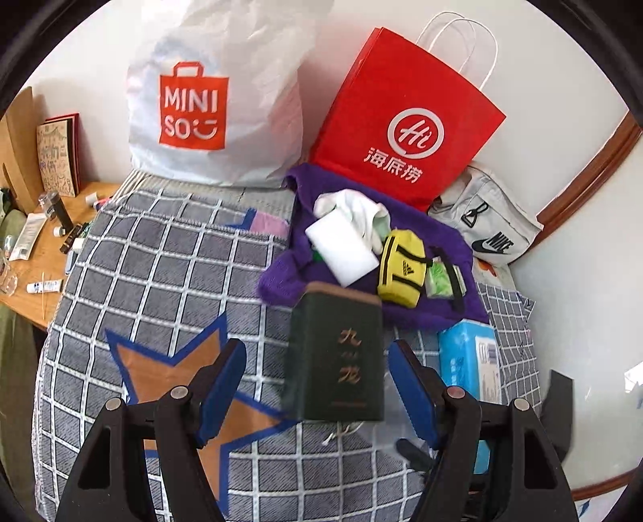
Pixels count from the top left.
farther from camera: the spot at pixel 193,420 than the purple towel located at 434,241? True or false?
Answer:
false
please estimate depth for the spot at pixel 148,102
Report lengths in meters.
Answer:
Roughly 0.171m from the viewpoint.
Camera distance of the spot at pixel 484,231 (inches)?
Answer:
Roughly 16.3in from the viewpoint.
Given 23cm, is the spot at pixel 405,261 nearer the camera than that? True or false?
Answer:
false
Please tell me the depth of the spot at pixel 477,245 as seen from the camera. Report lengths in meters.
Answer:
It's about 0.447m away.
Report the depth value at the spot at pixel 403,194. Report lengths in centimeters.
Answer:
Looks like 38.4cm.
